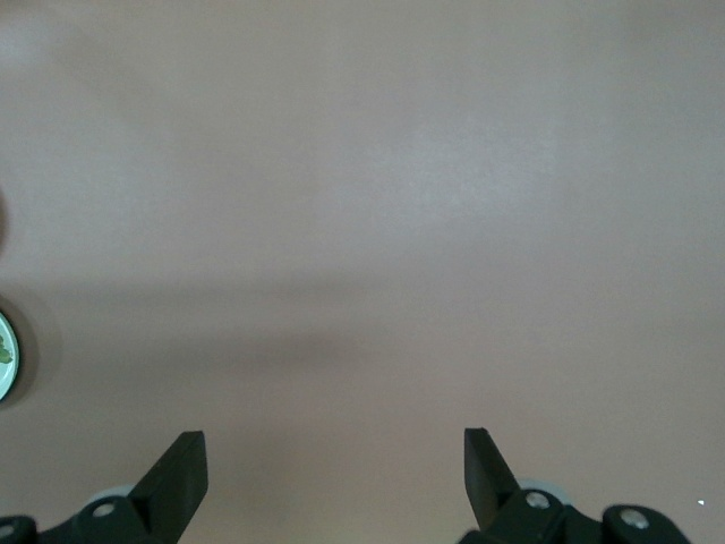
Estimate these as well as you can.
Input: Camera-to-mint plate at (5, 356) range?
A. 108cm B. 64cm C. 181cm
Output: B. 64cm
Input: Need depth of pixel (122, 263) from the camera.
A. 64cm B. 27cm C. 42cm
Output: A. 64cm
Input: Under 90cm from the camera, pixel (61, 351)?
A. No B. Yes
Output: B. Yes
